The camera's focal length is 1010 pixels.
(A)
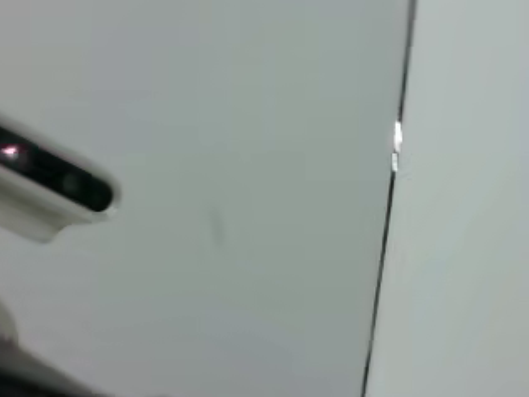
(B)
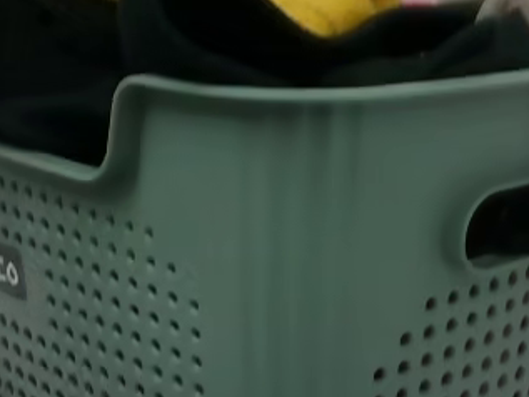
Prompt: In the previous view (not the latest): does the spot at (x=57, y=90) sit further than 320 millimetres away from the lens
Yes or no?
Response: yes

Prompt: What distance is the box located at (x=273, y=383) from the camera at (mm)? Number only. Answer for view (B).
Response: 330

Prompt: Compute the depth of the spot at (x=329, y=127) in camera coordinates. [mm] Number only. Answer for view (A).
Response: 884

